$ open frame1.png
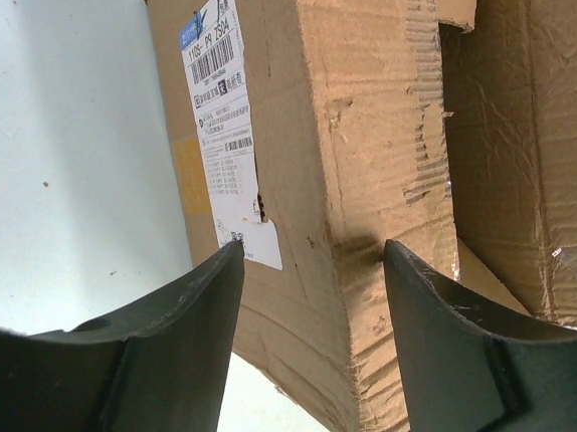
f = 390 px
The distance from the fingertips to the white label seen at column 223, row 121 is 2.7 inches.
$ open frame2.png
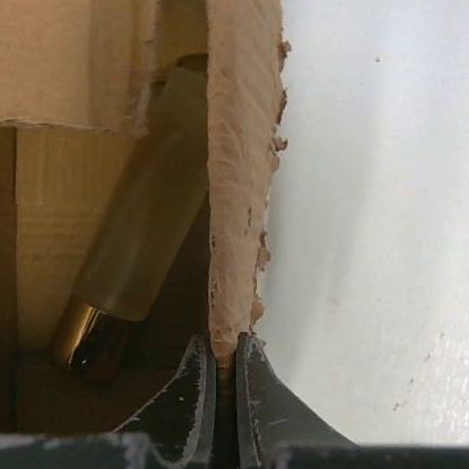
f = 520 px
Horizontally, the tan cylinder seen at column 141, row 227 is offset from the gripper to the left.
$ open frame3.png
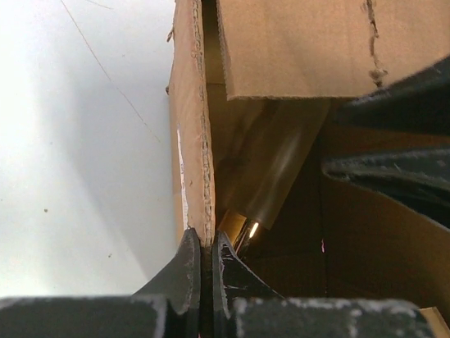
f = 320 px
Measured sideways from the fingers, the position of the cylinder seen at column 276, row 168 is 2.1 inches to the right.
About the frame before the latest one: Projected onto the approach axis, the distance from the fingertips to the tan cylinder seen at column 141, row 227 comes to 3.9 inches.
